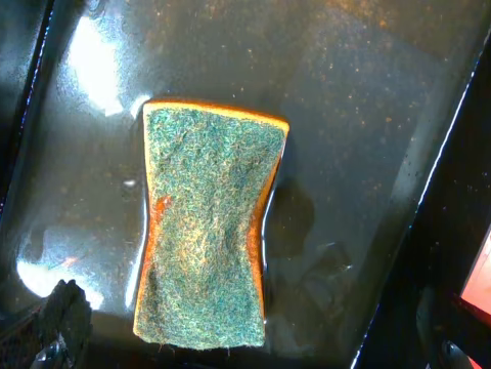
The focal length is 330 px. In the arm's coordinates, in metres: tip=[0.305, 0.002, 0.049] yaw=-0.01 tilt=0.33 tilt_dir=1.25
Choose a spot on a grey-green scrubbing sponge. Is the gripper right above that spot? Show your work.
Grey-green scrubbing sponge: pixel (181, 295)
Going straight down, the gripper lands at: (241, 257)
Gap right in the picture ≈ -0.024 m
Gap up in the picture ≈ -0.014 m
Picture right, in the arm's axes = (cos(yaw), sin(yaw)) = (cos(-0.01), sin(-0.01)) = (1.000, -0.010)
Picture up, in the arm's axes = (-sin(yaw), cos(yaw)) = (0.010, 1.000)
Move = gap right · picture right + gap up · picture up = -0.024 · (1.000, -0.010) + (-0.014) · (0.010, 1.000) = (-0.024, -0.014) m
New position = tip + move = (0.305, 0.002) + (-0.024, -0.014) = (0.281, -0.012) m
Distance to move = √((-0.024)² + (-0.014)²) = 0.028 m
Lined up (within 0.02 m)? 0.028 ≥ 0.02, so no
